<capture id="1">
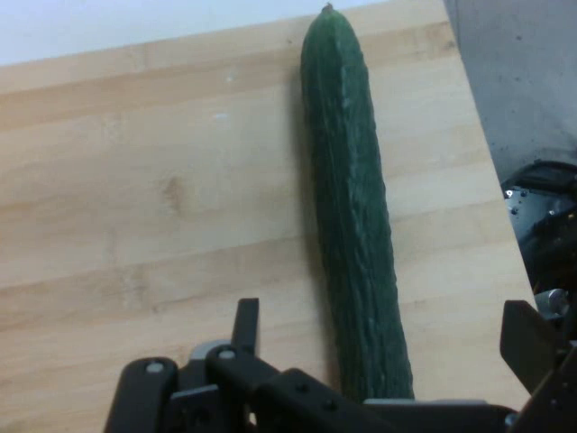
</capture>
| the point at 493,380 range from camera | 0.295 m |
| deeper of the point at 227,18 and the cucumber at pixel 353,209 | the point at 227,18 |
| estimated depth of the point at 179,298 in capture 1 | 0.303 m |
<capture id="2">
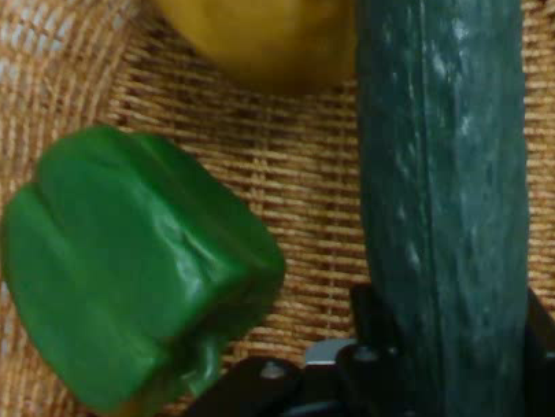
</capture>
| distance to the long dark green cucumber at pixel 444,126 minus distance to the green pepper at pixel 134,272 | -0.090 m |
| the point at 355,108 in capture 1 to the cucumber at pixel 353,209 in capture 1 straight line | 0.056 m |
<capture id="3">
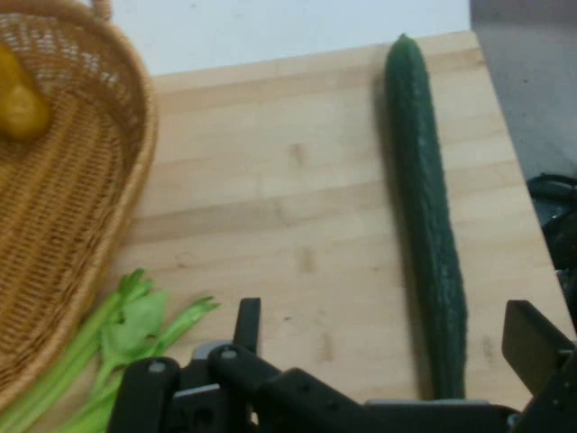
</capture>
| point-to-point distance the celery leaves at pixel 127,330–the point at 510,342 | 0.322 m |
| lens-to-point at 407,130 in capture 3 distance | 0.453 m |
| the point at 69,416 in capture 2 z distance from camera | 0.302 m |
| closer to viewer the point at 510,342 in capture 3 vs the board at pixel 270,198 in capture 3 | the point at 510,342 in capture 3 |
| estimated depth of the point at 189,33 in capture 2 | 0.253 m |
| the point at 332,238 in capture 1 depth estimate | 0.285 m |
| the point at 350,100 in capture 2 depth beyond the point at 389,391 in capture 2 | 0.163 m |
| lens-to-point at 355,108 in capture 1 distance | 0.293 m |
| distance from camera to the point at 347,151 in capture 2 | 0.285 m |
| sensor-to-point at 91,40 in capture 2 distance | 0.303 m |
